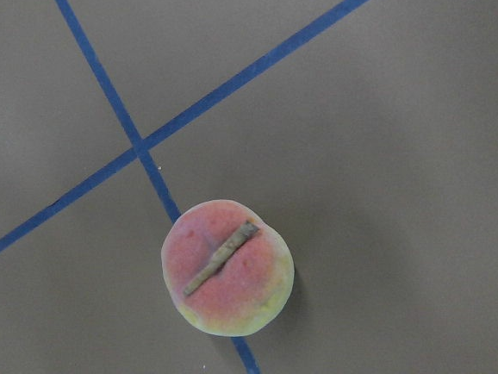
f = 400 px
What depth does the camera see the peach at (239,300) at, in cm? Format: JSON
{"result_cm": 22.0}
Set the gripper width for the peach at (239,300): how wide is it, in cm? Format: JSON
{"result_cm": 8.1}
